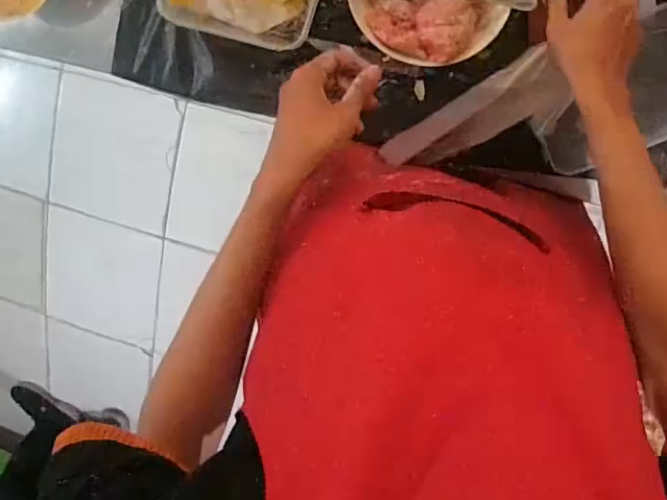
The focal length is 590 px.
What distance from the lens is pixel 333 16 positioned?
1.975 ft

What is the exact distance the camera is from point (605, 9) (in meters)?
0.47

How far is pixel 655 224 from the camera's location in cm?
43.6

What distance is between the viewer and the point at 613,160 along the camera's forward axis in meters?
0.46

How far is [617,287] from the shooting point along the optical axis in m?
0.46

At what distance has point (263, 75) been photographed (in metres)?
0.63

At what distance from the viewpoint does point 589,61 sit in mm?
475

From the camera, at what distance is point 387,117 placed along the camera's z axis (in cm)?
66.7
